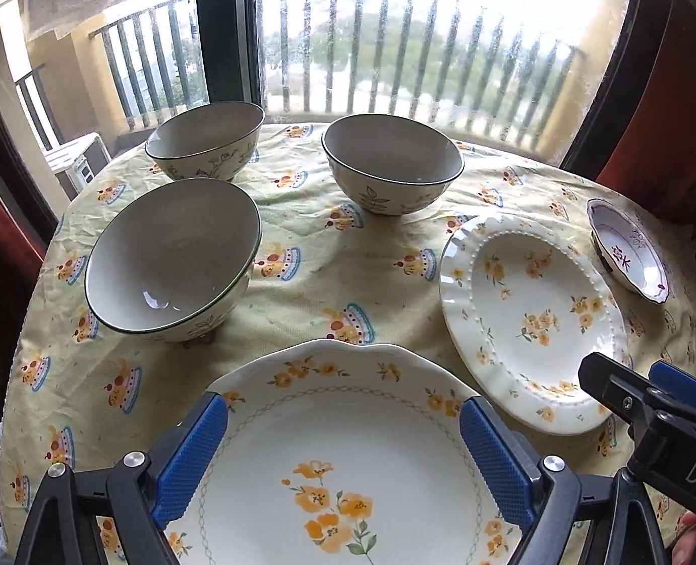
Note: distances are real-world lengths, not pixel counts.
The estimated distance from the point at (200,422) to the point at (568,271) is 12.7 inches.
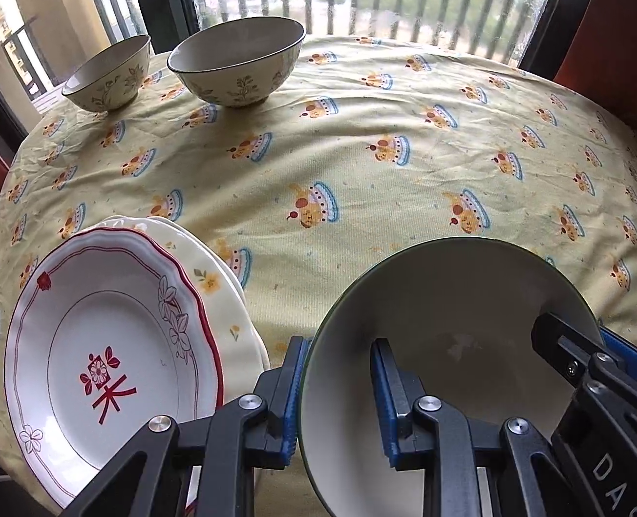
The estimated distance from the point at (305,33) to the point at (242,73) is 2.9 inches.
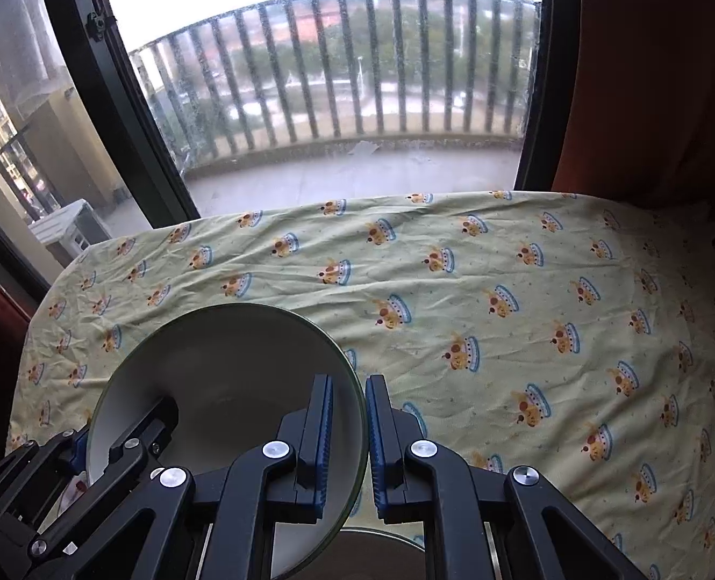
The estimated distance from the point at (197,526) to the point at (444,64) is 24.6 inches.
